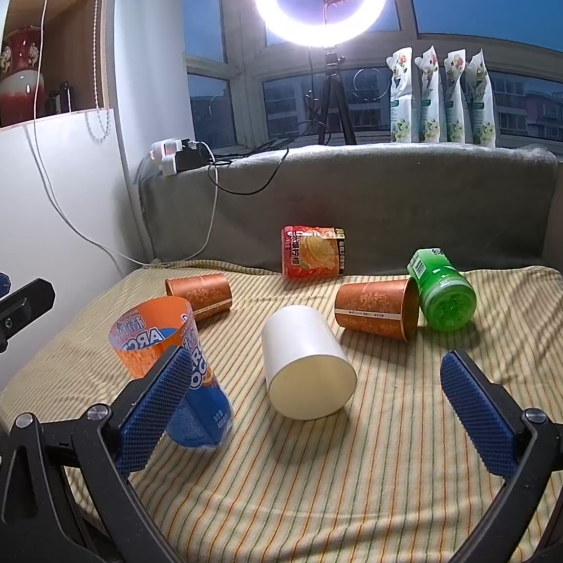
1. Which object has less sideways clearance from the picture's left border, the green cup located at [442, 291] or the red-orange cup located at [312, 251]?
the red-orange cup
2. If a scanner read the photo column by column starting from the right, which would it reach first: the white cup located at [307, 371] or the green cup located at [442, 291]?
the green cup
